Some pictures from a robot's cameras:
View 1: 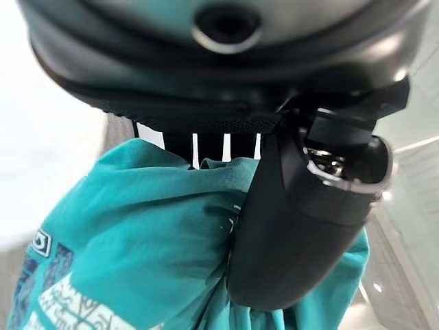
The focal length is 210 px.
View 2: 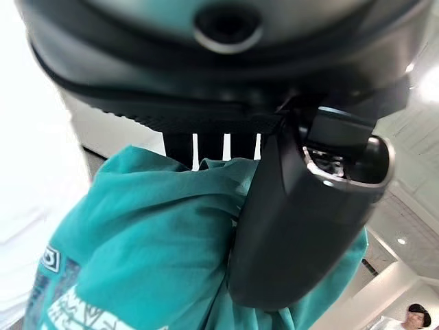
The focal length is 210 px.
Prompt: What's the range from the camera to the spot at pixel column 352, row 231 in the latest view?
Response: 6.7 cm

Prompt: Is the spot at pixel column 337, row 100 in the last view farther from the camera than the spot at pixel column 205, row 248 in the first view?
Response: no

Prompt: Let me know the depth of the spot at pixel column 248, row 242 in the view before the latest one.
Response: 8.0 cm

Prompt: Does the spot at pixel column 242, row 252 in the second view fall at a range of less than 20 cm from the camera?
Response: yes

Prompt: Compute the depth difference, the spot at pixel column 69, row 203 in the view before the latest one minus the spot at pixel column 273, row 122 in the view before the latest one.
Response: 2.7 cm

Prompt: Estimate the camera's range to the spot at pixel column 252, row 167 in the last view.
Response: 10.4 cm

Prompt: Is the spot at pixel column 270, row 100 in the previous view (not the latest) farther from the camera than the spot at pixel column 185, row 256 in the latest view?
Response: no

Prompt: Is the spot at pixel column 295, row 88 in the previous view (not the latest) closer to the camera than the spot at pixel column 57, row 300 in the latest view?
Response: yes

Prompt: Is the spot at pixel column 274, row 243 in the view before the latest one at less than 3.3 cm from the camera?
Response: no

